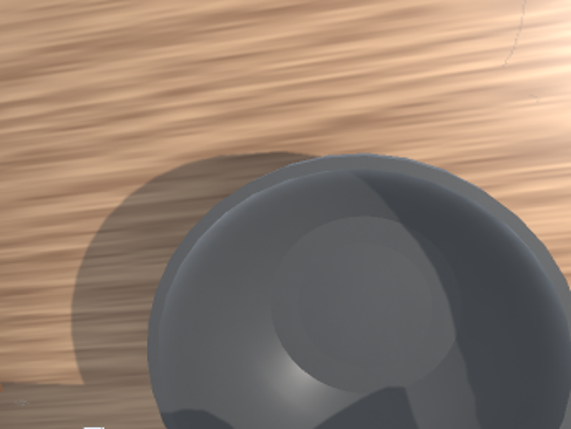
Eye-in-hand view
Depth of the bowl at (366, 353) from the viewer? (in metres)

0.210m.

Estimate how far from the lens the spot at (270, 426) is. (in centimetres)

20.4cm.

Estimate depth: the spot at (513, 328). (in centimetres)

18.6cm.

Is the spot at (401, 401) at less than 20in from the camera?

Yes.

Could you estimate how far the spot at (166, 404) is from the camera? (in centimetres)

17.7cm.

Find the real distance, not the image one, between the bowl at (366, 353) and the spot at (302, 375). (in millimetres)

22mm.

